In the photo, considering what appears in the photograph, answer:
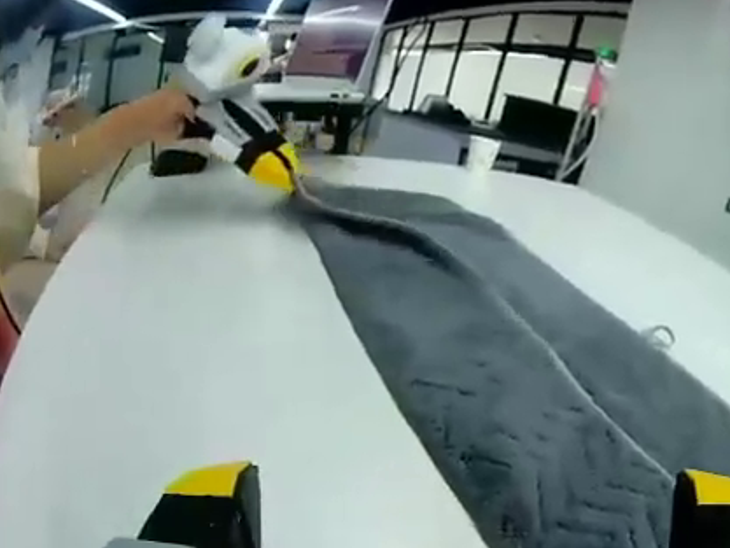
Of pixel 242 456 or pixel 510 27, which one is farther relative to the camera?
pixel 510 27

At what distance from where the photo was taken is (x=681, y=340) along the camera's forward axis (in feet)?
0.859

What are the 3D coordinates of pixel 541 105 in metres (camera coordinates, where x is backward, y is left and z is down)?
(-2.939, -1.553, -1.626)

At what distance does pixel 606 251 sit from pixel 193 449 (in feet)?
1.839

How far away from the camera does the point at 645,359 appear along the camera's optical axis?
22.4cm

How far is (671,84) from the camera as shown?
1.690 m

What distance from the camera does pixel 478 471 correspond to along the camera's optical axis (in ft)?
0.452

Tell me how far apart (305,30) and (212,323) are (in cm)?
76.9

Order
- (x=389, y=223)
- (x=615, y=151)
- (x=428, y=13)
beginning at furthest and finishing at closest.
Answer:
(x=428, y=13) > (x=615, y=151) > (x=389, y=223)

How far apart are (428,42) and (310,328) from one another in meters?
6.088

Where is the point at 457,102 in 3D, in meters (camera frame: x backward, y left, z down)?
(-4.572, -1.144, -2.364)

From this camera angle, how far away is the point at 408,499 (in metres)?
0.131

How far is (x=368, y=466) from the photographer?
0.475 ft

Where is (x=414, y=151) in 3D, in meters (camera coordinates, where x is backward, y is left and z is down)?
(-2.377, -0.299, -0.821)

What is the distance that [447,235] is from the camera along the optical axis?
385 mm

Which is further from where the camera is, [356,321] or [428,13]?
[428,13]

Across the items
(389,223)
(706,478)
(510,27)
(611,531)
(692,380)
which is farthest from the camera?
(510,27)

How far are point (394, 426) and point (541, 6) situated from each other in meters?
4.630

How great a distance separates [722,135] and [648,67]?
2.469 feet

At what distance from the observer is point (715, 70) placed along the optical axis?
1.368 metres

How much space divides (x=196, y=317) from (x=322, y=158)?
0.548 metres

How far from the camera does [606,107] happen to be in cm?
216.1

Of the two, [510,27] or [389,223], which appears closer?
[389,223]
